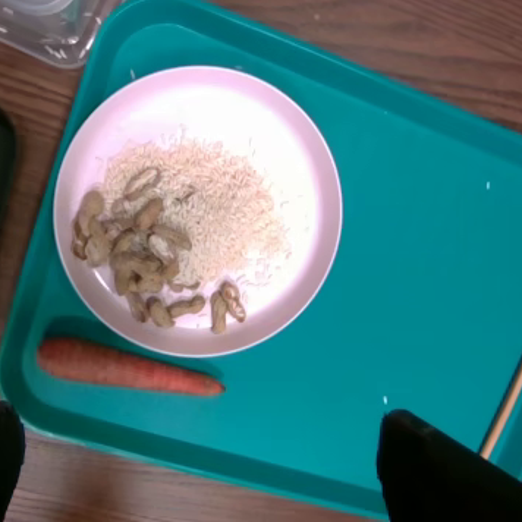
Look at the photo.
Turned upside down by a half turn, would the image show the carrot in its right half?
Answer:
Yes.
If the carrot were shoved to the left across the picture, would it head toward the edge or the middle?
Answer:
The edge.
